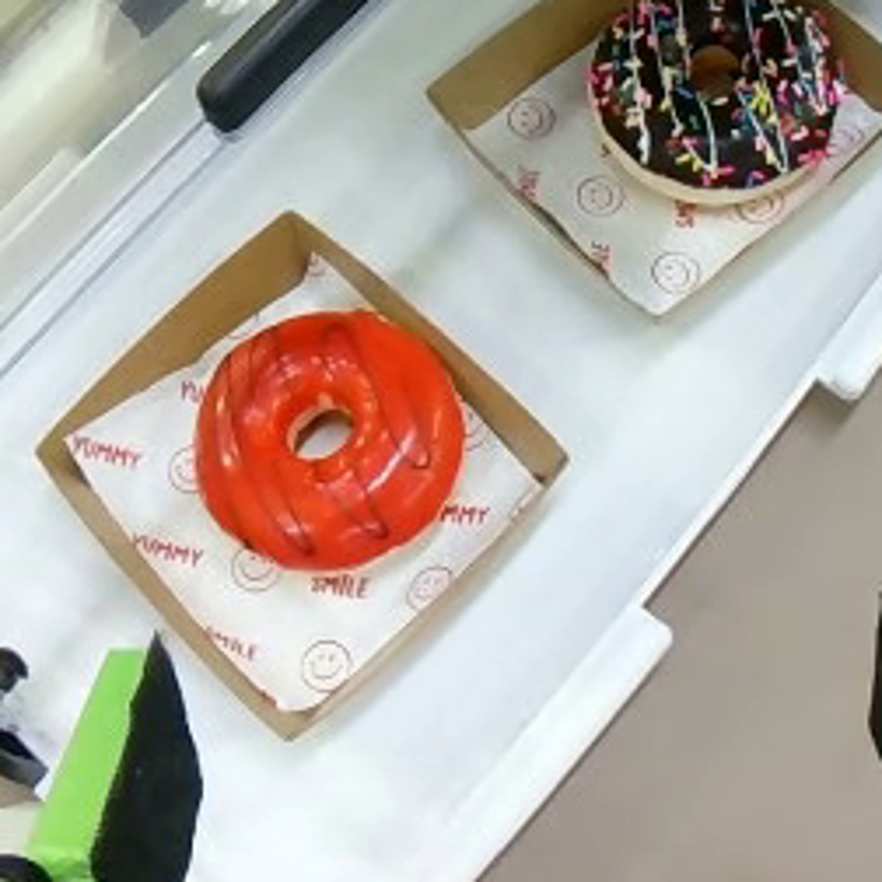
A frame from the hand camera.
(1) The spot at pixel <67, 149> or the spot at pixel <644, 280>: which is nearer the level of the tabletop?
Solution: spot at pixel <644, 280>
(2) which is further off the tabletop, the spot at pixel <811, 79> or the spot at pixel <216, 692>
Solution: spot at pixel <811, 79>
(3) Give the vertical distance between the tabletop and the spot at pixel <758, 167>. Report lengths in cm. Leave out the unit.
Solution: 3.3
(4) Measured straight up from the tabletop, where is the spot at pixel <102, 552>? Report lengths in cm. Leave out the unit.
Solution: 2.1
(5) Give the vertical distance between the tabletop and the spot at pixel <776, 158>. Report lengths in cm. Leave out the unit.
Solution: 3.4
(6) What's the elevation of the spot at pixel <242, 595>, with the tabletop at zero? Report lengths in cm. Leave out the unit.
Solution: 1.8
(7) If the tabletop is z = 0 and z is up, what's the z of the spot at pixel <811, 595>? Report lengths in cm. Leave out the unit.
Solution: 0.0
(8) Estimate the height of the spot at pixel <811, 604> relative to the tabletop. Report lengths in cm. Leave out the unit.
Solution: 0.0
